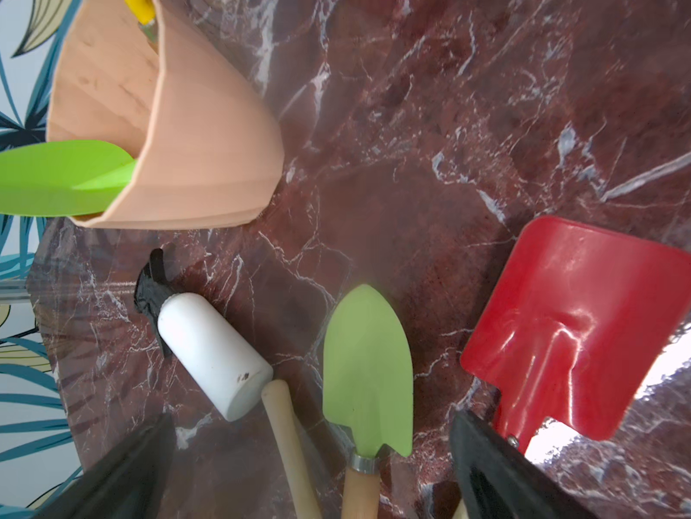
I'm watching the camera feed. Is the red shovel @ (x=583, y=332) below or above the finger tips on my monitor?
above
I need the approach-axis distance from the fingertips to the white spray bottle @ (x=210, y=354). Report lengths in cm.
11.0
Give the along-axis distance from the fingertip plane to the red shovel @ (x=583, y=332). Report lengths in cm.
5.0
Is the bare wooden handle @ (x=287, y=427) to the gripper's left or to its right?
left
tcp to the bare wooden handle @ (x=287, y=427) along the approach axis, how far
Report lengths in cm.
7.7
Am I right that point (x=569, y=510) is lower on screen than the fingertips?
yes
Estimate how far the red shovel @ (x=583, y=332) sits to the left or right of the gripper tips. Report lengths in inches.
right: 5.3
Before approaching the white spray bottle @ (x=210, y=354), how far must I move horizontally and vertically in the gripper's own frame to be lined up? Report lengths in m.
left: 0.079; down: 0.078
